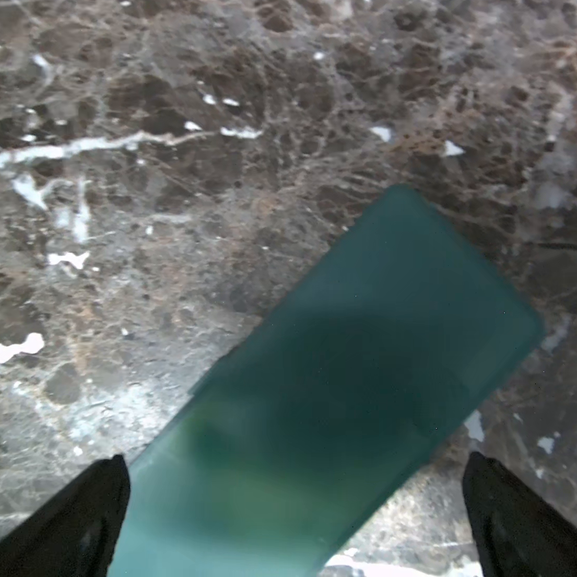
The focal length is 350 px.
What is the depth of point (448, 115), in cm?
14.1
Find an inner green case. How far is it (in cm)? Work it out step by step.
Location: (311, 421)
Edge pixels: (230, 351), (384, 501)
Span in pixels = √((384 − 230)² + (501 − 351)²) = 215 px
Actual span ≈ 8.1 cm
Distance from the camera = focal length × actual span / span in pixels = 350 × 8.1 / 215 = 13.2 cm
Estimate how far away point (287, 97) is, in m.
0.15
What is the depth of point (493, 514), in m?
0.08
